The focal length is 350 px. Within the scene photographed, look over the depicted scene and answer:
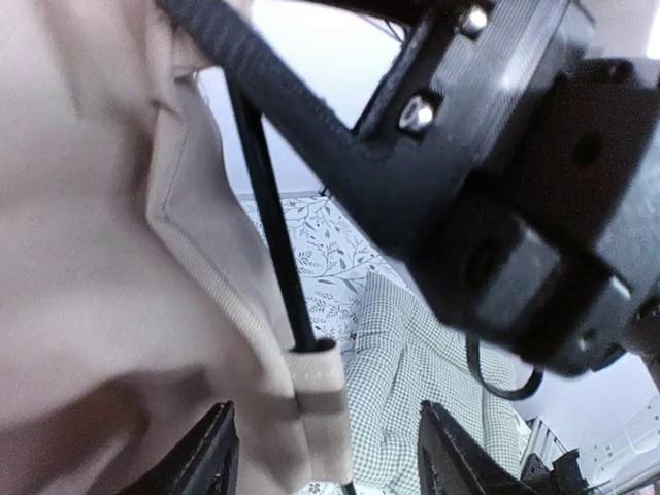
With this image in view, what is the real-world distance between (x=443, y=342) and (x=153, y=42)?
59.4 cm

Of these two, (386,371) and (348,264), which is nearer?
(386,371)

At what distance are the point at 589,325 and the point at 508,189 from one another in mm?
24

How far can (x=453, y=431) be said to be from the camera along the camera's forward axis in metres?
0.07

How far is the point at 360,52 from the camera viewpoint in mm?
599

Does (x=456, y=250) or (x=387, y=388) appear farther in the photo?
(x=387, y=388)

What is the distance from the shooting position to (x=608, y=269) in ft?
0.12

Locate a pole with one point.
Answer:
(270, 217)

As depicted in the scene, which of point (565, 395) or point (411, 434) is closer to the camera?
point (411, 434)

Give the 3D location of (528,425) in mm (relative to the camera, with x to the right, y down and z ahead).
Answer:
(427, 387, 593)

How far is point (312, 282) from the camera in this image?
1.914 feet

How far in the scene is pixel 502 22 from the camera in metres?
0.04

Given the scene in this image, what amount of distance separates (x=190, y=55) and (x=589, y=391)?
0.80 m

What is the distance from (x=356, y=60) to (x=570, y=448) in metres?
0.94

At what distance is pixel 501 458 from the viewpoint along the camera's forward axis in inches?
16.27

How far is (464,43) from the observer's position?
1.84 inches

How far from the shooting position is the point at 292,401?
0.10m

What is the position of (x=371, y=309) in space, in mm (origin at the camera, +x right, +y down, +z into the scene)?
(70, 105, 541)
